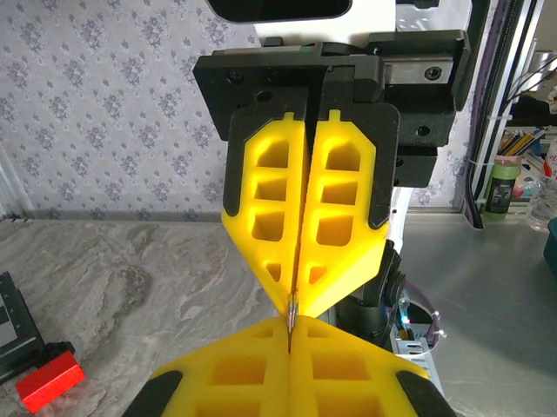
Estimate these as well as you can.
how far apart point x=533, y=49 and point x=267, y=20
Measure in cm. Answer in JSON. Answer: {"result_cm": 60.6}
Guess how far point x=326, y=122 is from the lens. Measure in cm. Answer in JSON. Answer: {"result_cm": 11.1}
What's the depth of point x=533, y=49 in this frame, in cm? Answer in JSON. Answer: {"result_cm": 53.4}
